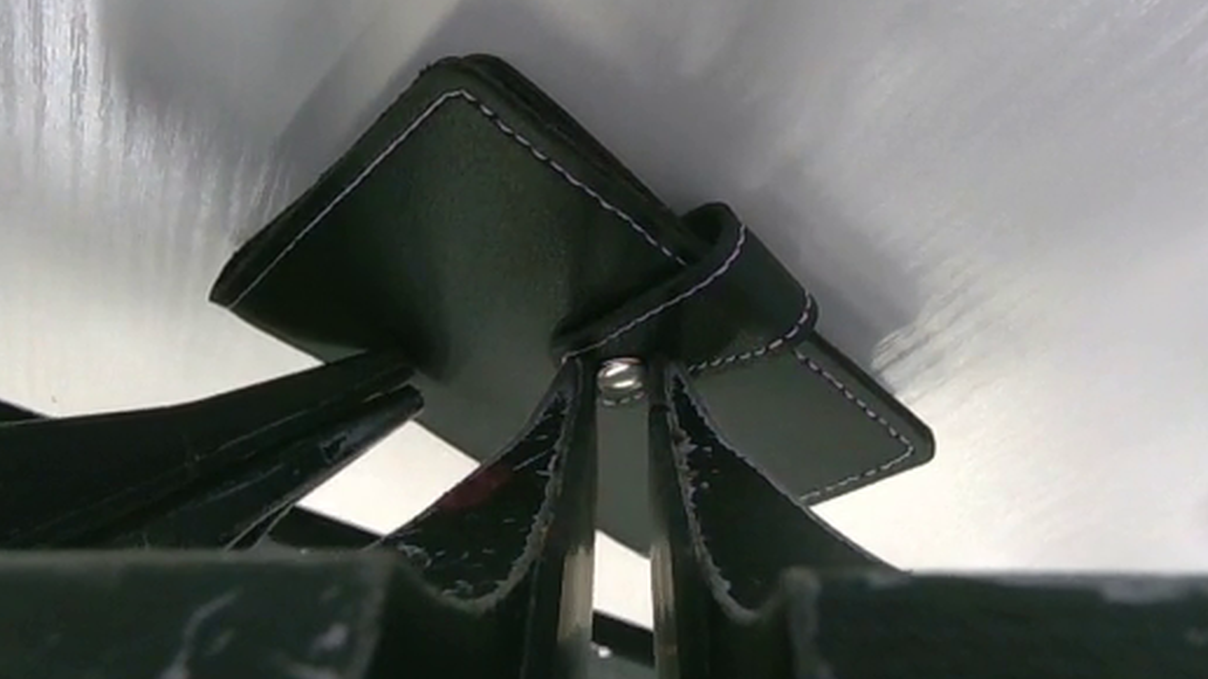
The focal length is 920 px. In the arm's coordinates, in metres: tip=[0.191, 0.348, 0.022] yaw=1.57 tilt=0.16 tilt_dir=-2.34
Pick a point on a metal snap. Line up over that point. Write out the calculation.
Metal snap: pixel (621, 378)
Where the gripper would land: (627, 375)
Error right in the picture ≈ 0.000 m
Error up in the picture ≈ 0.004 m
Picture right, in the arm's axes = (cos(yaw), sin(yaw)) = (cos(1.57), sin(1.57)) = (0.001, 1.000)
Picture up, in the arm's axes = (-sin(yaw), cos(yaw)) = (-1.000, 0.001)
Move = error right × picture right + error up × picture up = 0.000 × (0.001, 1.000) + 0.004 × (-1.000, 0.001) = (-0.004, 0.000) m
Target = tip + move = (0.191, 0.348) + (-0.004, 0.000) = (0.187, 0.348) m
Length of the move = √((-0.004)² + 0.000²) = 0.004 m
Lined up before the move (within 0.02 m)? 0.004 < 0.02, so yes
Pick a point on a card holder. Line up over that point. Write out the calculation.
Card holder: pixel (441, 244)
Where the gripper would land: (627, 375)
Error right in the picture ≈ -0.027 m
Error up in the picture ≈ 0.025 m
Picture right, in the arm's axes = (cos(yaw), sin(yaw)) = (cos(1.57), sin(1.57)) = (0.001, 1.000)
Picture up, in the arm's axes = (-sin(yaw), cos(yaw)) = (-1.000, 0.001)
Move = error right × picture right + error up × picture up = -0.027 × (0.001, 1.000) + 0.025 × (-1.000, 0.001) = (-0.025, -0.027) m
Target = tip + move = (0.191, 0.348) + (-0.025, -0.027) = (0.166, 0.321) m
Length of the move = √((-0.025)² + (-0.027)²) = 0.037 m
Lined up before the move (within 0.02 m)? 0.037 ≥ 0.02, so no
